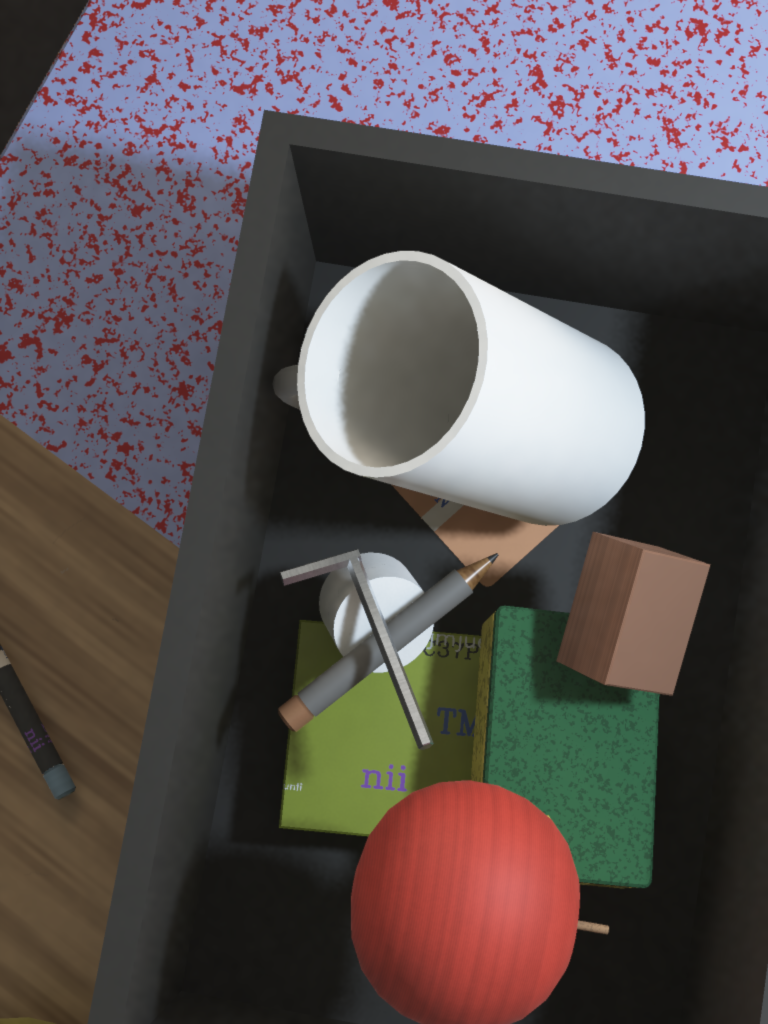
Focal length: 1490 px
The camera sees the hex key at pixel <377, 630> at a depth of 48.6 centimetres.
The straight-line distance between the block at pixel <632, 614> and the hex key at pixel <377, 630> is 8.3 centimetres.
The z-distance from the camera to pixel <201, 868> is 54.5 centimetres.
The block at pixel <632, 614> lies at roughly 46.4 centimetres from the camera.
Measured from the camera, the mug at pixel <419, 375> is 52.0 centimetres away.
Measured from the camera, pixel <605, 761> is 49.4 centimetres away.
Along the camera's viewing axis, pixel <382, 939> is 41.1 centimetres out.
